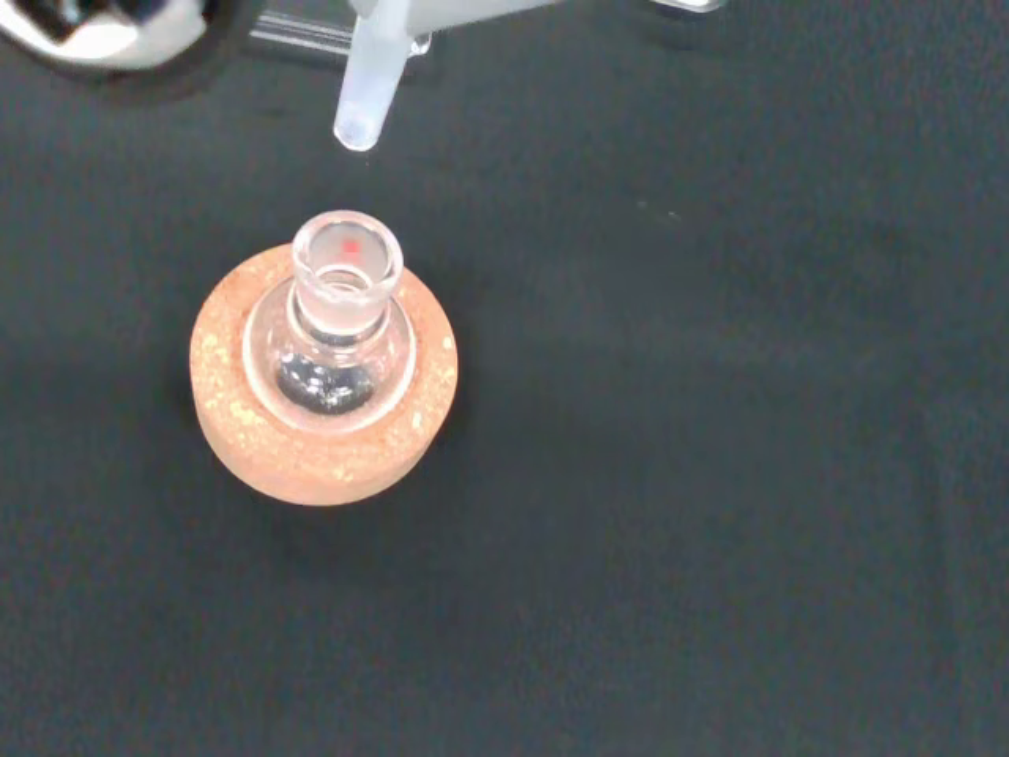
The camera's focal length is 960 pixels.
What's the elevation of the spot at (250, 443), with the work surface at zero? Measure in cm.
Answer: 2.9 cm
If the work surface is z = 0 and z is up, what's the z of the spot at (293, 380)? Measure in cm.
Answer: 3.6 cm
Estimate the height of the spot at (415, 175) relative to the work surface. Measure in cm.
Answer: 0.0 cm
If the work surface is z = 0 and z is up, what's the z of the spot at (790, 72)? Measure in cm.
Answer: 0.0 cm
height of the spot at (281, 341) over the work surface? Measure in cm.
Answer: 4.3 cm
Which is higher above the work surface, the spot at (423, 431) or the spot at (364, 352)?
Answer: the spot at (364, 352)
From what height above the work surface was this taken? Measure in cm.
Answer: 29.9 cm
